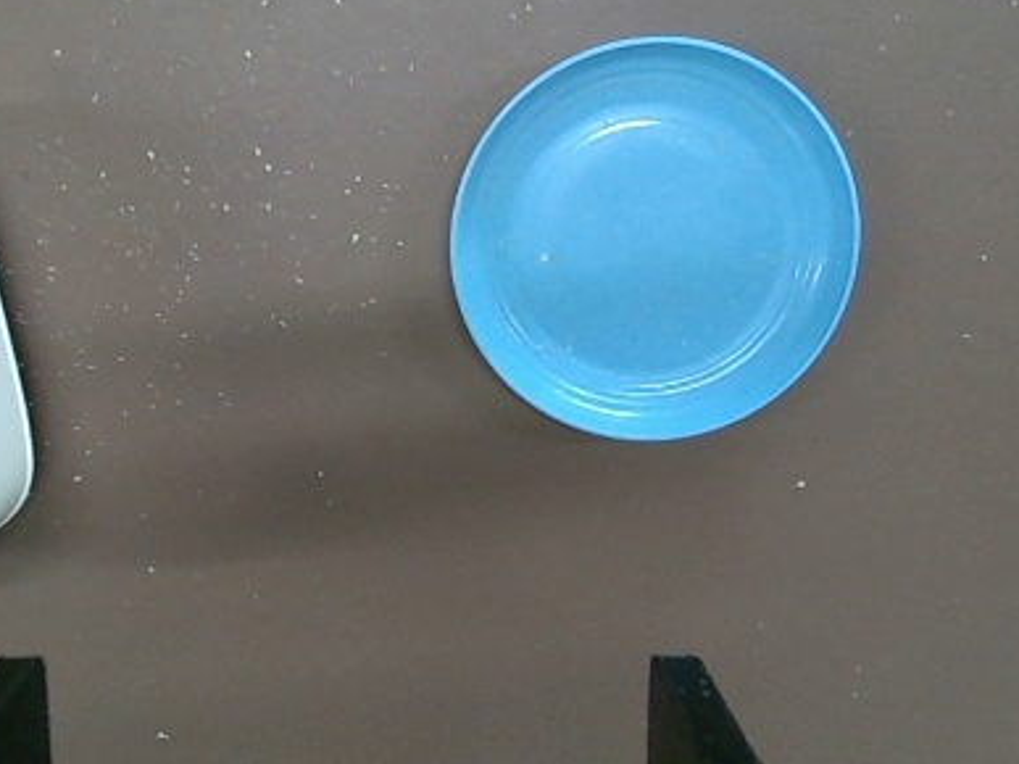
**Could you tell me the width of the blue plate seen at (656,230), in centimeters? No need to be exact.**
20cm.

